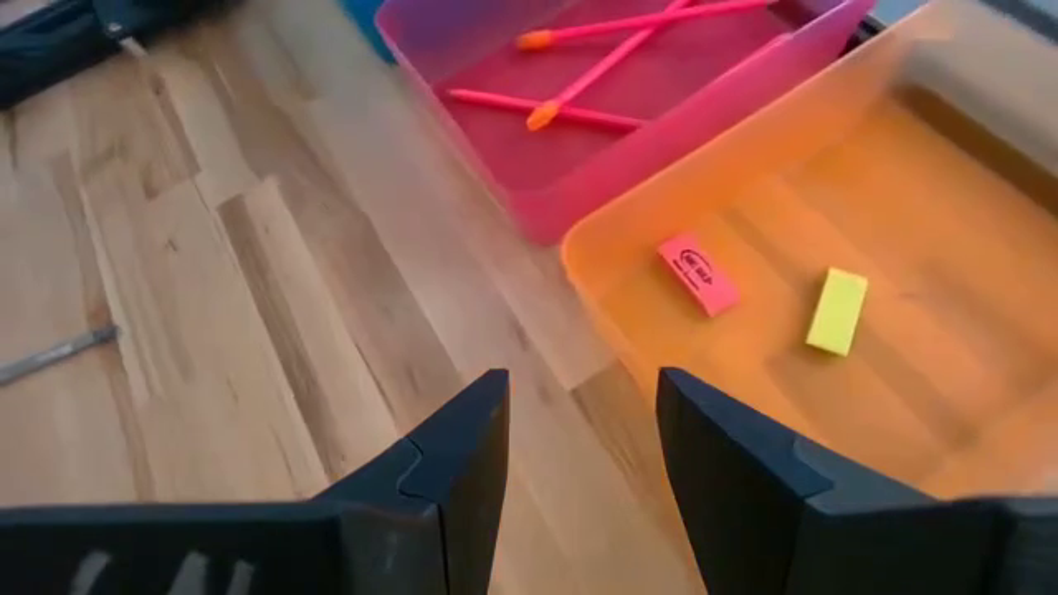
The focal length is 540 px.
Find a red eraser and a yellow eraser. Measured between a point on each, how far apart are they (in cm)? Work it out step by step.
Red eraser: pixel (698, 273), depth ≈ 29.5 cm
Yellow eraser: pixel (838, 311), depth ≈ 27.6 cm
Offset across the image ≈ 7.1 cm
Depth offset = 29.5 - 27.6 = 1.9 cm
Straight-line distance = √(offset across the image² + depth offset²) = √(7.1² + 1.9²) = 7.3 cm
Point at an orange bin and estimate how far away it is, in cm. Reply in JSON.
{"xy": [926, 184], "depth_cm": 30.6}
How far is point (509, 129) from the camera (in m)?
0.365
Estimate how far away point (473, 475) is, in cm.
7.2
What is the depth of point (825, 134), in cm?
32.4
